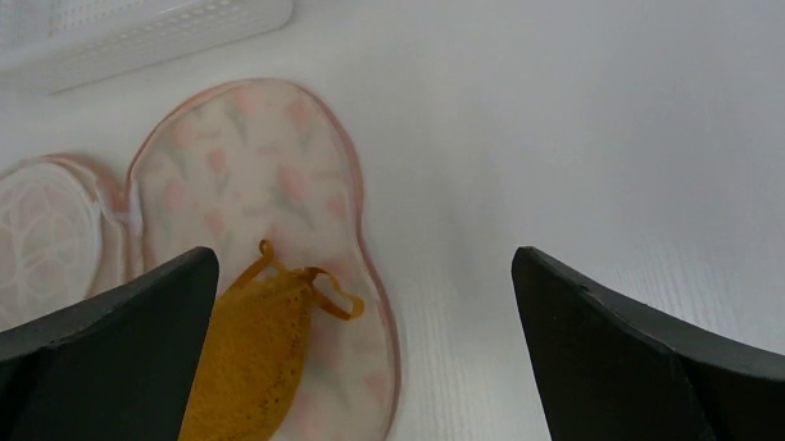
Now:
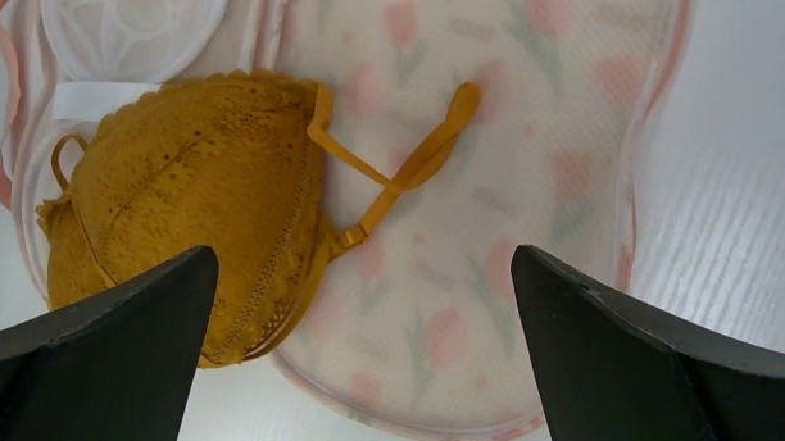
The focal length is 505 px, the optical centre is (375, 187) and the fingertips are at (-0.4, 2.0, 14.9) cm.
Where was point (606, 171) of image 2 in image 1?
[352, 257]
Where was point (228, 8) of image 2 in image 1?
[103, 253]
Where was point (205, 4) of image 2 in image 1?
[88, 256]
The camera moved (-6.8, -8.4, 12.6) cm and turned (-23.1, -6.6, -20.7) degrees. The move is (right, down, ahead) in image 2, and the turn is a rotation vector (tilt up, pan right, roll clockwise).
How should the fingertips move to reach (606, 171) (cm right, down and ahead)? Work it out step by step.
Same point in image 1: (352, 257)
Lens distortion: small
Corrected for the turn = (352, 257) rotated by (23.1, 6.6, 20.7) degrees = (424, 52)
Shift in x = 424 - 606 = -182 px
Pixels from centre = 424 - 375 = 49 px
Depth = (focal length * move right - pixels from centre * move ahead) / shift = (505 * (-6.8) - 49 * 12.6) / (-182) = (-3434 - 617.4) / (-182) = -4051.4 / (-182) = 22.3 cm
Right of the camera = (x - centre x) * depth / focal length = (606 - 375) * 22.3 / 505 = 10.2 cm
Down from the camera = (y - centre y) * depth / focal length = (171 - 187) * 22.3 / 505 = -0.7 cm
Offset = (right, down, depth) - fingertips = (10.2, -0.7, 22.3) - (-0.4, 2.0, 14.9) = (10.6, -2.7, 7.4) cm
Between the fingers? no
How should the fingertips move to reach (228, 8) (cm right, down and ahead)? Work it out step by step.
Same point in image 1: (103, 253)
Lens distortion: small
Corrected for the turn = (103, 253) rotated by (23.1, 6.6, 20.7) degrees = (190, -42)
Shift in y = -42 - 8 = -50 px
Pixels from centre = -42 - 187 = -229 px
Depth = (focal length * move down - pixels from centre * move ahead) / shift = (505 * (-8.4) - (-229) * 12.6) / (-50) = (-4242 - (-2885.4)) / (-50) = -1356.6 / (-50) = 27.1 cm
Right of the camera = (x - centre x) * depth / focal length = (228 - 375) * 27.1 / 505 = -7.9 cm
Down from the camera = (y - centre y) * depth / focal length = (8 - 187) * 27.1 / 505 = -9.6 cm
Offset = (right, down, depth) - fingertips = (-7.9, -9.6, 27.1) - (-0.4, 2.0, 14.9) = (-7.5, -11.6, 12.2) cm
Between the fingers? no
